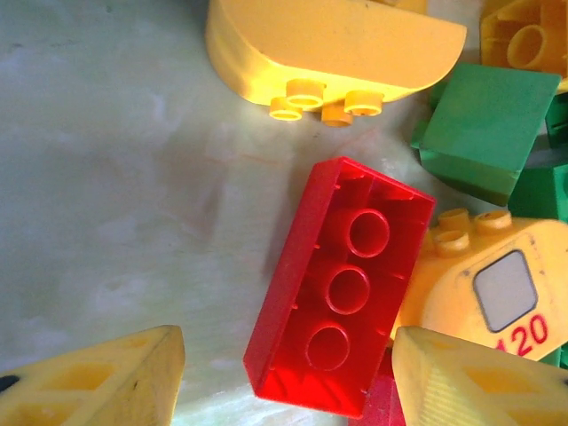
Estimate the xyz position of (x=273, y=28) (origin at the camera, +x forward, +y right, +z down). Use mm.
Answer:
(75, -2, -40)

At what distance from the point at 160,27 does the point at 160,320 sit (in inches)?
3.28

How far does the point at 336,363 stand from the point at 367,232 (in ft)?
0.117

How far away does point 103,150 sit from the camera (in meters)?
0.095

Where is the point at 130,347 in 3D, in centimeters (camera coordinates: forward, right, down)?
(7.7, -3.4, 3.0)

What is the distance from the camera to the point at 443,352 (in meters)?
0.073

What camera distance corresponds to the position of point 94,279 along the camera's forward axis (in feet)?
0.313

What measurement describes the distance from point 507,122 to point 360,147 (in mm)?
42

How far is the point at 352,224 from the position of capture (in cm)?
9.9

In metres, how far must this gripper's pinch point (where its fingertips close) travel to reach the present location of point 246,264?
0.022

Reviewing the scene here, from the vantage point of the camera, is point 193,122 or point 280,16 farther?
point 193,122

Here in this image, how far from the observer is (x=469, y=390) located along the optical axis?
0.196 feet

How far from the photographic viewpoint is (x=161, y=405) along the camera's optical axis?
8.0cm

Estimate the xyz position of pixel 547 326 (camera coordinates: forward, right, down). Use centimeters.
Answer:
(10.0, 7.6, 3.3)

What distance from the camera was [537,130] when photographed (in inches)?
3.78

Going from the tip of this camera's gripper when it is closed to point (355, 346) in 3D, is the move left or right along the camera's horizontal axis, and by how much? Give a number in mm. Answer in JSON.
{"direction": "right", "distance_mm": 18}

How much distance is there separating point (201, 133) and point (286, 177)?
0.029m

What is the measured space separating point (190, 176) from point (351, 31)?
0.057 metres

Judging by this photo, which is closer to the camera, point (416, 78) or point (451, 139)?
point (416, 78)

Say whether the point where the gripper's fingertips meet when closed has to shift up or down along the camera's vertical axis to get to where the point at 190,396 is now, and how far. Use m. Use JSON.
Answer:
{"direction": "down", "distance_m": 0.025}

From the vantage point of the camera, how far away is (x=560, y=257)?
101 millimetres

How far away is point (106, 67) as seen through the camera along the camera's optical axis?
0.094m

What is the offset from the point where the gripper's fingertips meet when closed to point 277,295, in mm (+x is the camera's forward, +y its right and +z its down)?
(2, -3, -7)

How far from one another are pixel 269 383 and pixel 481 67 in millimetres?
111
